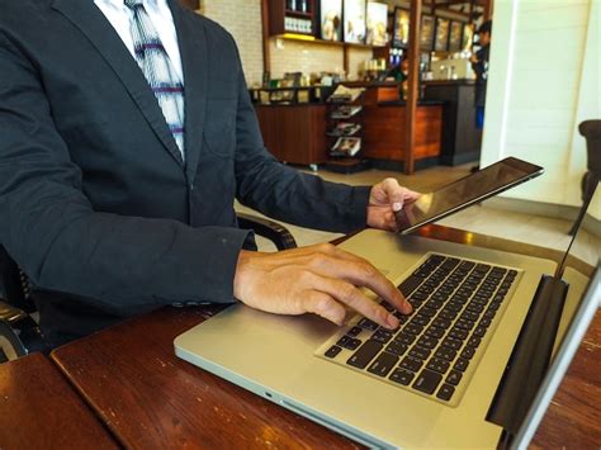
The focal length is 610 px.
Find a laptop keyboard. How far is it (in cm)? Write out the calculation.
Pixel: (429, 327)
Endpoints: (365, 373), (517, 271)
Size in pixels = √((517 - 365)² + (373 - 271)²) = 183 px
Real size ≈ 20.4 cm
Depth = focal length × real size / size in pixels = 610 × 20.4 / 183 = 68.0 cm
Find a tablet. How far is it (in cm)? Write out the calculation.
Pixel: (465, 193)
Endpoints: (397, 222), (533, 164)
Size in pixels = √((533 - 397)² + (222 - 164)²) = 148 px
Real size ≈ 22.9 cm
Depth = focal length × real size / size in pixels = 610 × 22.9 / 148 = 94.4 cm
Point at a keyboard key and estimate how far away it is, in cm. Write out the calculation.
Pixel: (365, 354)
Endpoints: (349, 364), (381, 342)
Size in pixels = √((381 - 349)² + (364 - 342)²) = 39 px
Real size ≈ 4.1 cm
Depth = focal length × real size / size in pixels = 610 × 4.1 / 39 = 64.1 cm
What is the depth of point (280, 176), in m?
1.181
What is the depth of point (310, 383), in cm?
61.0
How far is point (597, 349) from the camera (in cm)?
71.5
